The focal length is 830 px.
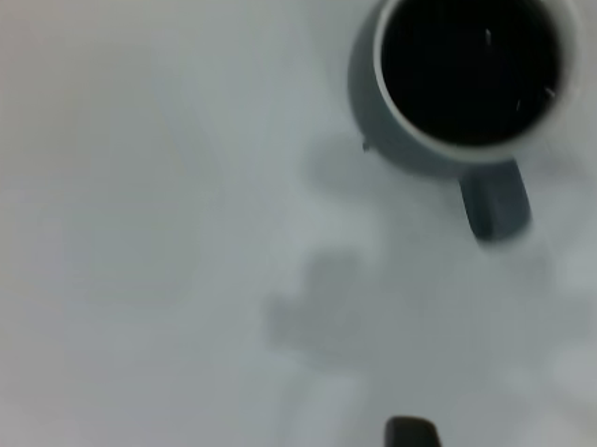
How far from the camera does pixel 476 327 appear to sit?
0.420 metres

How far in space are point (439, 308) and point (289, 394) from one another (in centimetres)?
8.8

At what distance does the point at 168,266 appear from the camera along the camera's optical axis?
1.374 feet

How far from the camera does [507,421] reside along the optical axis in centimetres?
42.3

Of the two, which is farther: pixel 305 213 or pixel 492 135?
pixel 305 213

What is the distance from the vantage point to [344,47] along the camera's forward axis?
41.4 centimetres

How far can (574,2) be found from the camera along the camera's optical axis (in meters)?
0.412

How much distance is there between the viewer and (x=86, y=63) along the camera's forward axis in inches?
16.43

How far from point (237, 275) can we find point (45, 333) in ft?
0.330

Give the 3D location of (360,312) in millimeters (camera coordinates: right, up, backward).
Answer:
(32, -46, -420)

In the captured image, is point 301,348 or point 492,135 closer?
point 492,135

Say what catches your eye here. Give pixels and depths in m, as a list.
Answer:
- cup (367, 117): 0.415 m

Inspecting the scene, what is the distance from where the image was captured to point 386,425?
423 millimetres

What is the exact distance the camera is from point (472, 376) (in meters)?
0.422

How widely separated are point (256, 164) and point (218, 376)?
110mm

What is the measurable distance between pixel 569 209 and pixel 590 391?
3.73 inches

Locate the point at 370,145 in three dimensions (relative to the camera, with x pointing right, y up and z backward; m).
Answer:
(0.036, 0.039, -0.416)
